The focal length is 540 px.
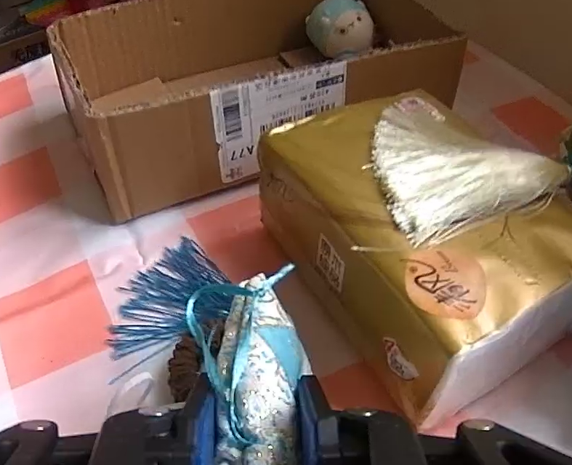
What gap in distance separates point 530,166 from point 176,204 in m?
0.177

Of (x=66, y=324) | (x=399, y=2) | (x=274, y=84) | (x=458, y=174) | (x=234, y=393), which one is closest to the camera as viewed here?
(x=234, y=393)

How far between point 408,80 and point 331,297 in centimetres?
14.6

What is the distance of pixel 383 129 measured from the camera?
22.7 centimetres

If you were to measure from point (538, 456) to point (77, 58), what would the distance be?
1.126ft

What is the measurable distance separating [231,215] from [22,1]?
1.036 metres

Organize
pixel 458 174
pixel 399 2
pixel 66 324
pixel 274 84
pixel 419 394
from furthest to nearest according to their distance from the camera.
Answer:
pixel 399 2 → pixel 274 84 → pixel 66 324 → pixel 458 174 → pixel 419 394

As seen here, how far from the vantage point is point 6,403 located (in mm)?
205

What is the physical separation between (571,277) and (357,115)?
11.8cm

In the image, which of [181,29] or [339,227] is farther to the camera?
[181,29]

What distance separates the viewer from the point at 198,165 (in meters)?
0.271

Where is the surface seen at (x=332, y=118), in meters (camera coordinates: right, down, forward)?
(0.021, -0.051, 0.241)

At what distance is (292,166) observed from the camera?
22.2 cm

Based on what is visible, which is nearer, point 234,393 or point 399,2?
point 234,393

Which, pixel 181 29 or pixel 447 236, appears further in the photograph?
pixel 181 29

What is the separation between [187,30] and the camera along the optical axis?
1.159 ft

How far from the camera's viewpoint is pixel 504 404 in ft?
0.679

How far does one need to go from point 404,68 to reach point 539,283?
16.0 centimetres

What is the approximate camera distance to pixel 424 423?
7.56 inches

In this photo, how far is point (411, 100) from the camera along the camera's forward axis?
0.254 meters

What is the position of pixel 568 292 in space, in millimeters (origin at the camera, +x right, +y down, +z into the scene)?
(107, 22, 183)

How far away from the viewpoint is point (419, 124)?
0.774ft

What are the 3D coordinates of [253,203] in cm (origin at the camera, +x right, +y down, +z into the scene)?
(-1.7, -1.6, 29.0)
